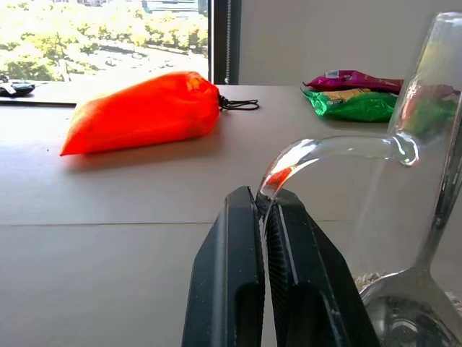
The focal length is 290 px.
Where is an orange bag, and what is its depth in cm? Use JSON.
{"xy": [174, 106], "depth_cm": 30.0}
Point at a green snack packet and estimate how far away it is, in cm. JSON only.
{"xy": [356, 105], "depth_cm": 38.5}
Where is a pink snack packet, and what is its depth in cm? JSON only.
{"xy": [337, 79], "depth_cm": 45.3}
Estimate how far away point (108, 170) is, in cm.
25.8
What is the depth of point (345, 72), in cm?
47.2
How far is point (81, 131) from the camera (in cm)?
26.7
